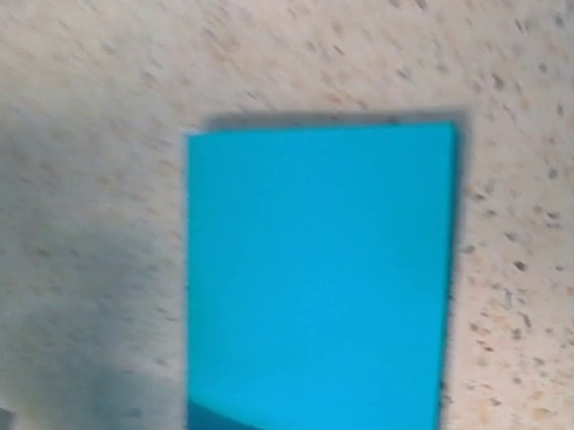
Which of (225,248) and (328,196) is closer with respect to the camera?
(328,196)

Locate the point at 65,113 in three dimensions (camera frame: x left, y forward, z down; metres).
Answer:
(0.094, 0.276, -0.042)

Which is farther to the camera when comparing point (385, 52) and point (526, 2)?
point (385, 52)

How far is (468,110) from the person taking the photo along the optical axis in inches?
6.09

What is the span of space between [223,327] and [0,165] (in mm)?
168

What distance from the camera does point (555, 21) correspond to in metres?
0.141

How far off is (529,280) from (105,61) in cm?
18.9

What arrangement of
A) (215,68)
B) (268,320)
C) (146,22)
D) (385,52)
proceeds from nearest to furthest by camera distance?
(385,52) < (268,320) < (215,68) < (146,22)

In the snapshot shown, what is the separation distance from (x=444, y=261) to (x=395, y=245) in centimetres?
1.5

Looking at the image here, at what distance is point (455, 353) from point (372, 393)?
28 mm

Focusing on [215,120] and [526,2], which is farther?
[215,120]

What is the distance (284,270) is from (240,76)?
2.60 inches

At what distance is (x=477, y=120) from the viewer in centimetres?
15.3

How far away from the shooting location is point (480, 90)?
15.3 cm

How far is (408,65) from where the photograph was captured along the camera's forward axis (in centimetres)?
16.7

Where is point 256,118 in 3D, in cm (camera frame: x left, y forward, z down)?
(0.9, 20.3, -3.0)

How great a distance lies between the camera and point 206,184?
0.709ft

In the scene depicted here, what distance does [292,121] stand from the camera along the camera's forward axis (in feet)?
0.632

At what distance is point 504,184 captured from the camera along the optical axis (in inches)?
5.81

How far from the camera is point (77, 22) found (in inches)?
10.67

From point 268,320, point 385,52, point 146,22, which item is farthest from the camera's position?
point 146,22

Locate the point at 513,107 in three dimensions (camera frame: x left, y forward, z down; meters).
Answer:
(-0.055, 0.147, -0.026)

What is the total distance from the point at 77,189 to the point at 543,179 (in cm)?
19.5
